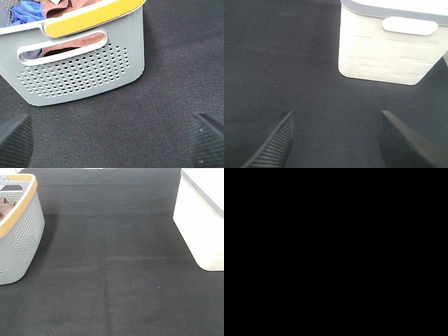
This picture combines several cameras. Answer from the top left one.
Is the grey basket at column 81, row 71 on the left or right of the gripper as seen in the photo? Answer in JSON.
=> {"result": "left"}
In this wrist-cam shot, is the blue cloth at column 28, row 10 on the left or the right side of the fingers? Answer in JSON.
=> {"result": "left"}
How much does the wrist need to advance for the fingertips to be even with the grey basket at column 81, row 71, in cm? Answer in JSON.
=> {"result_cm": 24.2}
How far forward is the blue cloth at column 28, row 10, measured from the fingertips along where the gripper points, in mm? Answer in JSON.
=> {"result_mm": 400}
